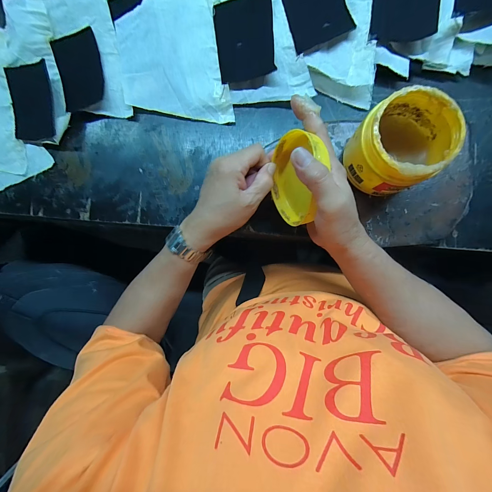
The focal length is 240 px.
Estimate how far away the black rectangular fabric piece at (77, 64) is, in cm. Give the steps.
Endpoints: (71, 34), (88, 107)
True span ≈ 11.1 cm
Apparent span = √((88 − 71)² + (107 − 34)²) = 75 px
Depth = focal length × true span ÷ apparent span = 240 × 11.1 ÷ 75 = 35.5 cm
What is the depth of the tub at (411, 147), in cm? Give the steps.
Endpoints: (349, 181), (455, 102)
True span ≈ 15.4 cm
Apparent span = √((455 − 349)² + (181 − 102)²) = 132 px
Depth = focal length × true span ÷ apparent span = 240 × 15.4 ÷ 132 = 28.0 cm
